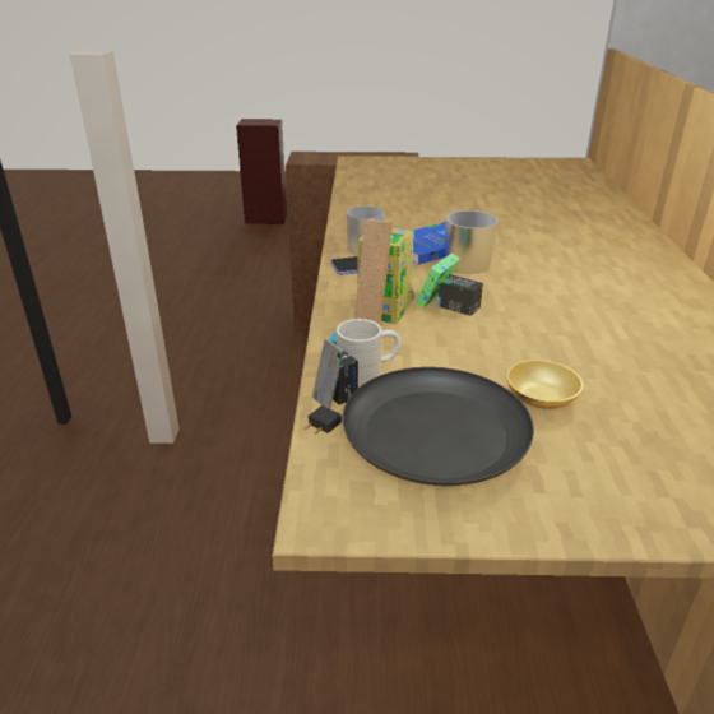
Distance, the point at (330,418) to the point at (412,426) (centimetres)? 12.3
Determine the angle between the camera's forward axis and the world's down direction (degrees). 58
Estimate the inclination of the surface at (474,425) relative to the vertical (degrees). 90
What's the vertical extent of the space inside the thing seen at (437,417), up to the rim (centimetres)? 2.6
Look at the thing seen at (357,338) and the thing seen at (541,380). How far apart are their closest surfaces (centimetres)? 18.3
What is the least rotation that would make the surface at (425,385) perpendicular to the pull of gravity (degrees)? 24
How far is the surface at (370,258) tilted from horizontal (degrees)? 74
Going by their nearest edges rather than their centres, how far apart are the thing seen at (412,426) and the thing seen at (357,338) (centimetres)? 2.5
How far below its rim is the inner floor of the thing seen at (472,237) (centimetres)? 10.6
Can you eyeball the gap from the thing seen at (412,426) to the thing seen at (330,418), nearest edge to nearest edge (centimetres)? 0.8
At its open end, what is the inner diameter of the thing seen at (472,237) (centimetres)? 10.5
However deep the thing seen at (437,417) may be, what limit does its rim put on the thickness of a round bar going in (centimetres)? 27.3
